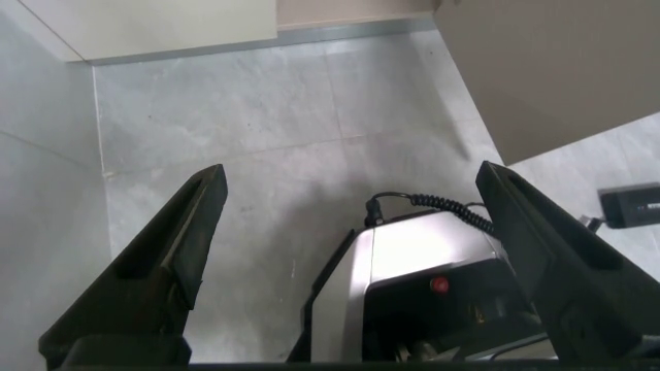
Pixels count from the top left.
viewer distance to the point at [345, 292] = 52.9 cm
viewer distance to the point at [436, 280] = 55.8 cm
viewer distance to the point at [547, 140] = 64.9 cm
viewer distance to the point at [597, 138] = 94.1 cm
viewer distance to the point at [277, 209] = 79.9 cm
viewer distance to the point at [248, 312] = 75.2 cm
